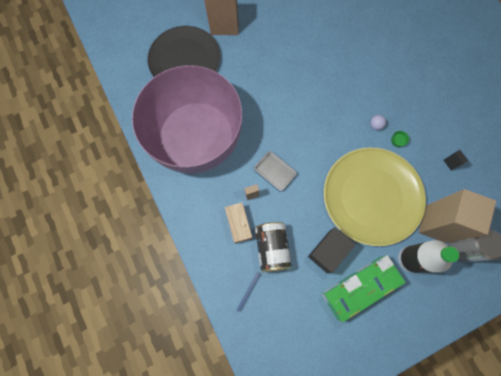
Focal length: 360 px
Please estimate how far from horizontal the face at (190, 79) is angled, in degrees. Approximately 82 deg.
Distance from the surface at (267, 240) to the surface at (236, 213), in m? Approximately 0.10 meters.
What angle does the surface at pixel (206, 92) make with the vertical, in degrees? Approximately 20 deg.
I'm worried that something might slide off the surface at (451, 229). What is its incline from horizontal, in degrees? Approximately 90 deg.
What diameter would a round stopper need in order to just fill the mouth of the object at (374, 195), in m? Approximately 0.24 meters.
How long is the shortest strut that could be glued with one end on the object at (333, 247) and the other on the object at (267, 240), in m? Approximately 0.05 meters.
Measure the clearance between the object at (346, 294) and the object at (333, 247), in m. Approximately 0.03 meters.
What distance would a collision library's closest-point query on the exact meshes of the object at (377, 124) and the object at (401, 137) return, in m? Approximately 0.03 meters.
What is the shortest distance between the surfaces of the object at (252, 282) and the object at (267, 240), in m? Approximately 0.01 meters.
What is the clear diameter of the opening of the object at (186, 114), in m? Approximately 0.25 meters.
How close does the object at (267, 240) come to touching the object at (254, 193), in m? Approximately 0.08 meters.
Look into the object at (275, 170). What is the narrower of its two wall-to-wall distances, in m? Approximately 0.06 meters.
